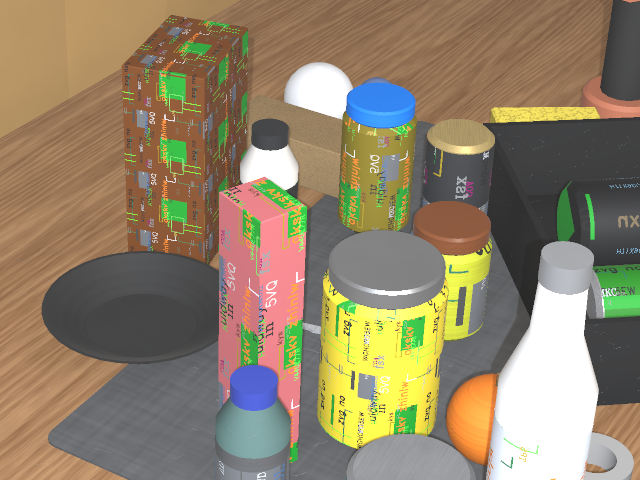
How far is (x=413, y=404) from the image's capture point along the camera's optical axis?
41.61 inches

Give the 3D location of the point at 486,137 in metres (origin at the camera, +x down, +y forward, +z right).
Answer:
(-0.079, 1.194, 0.129)

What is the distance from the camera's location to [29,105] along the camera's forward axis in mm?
1521

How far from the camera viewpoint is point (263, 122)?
124.3 cm

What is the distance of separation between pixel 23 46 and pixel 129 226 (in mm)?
309

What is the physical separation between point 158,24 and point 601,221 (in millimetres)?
631

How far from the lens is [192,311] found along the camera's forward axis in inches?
47.54

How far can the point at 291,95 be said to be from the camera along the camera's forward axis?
4.729 ft

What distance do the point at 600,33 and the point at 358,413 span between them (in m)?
0.773

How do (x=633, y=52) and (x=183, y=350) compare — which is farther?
(x=633, y=52)

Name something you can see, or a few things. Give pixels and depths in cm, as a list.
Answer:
- box (183, 133): 120.2 cm
- plate (135, 307): 121.0 cm

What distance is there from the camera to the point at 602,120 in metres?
1.352

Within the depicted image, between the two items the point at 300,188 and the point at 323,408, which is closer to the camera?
the point at 323,408

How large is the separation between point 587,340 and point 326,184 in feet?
1.141

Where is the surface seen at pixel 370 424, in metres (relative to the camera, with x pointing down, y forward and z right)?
(0.126, 1.059, 0.035)

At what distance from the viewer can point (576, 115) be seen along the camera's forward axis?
144.5 cm

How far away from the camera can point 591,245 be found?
123.4 cm
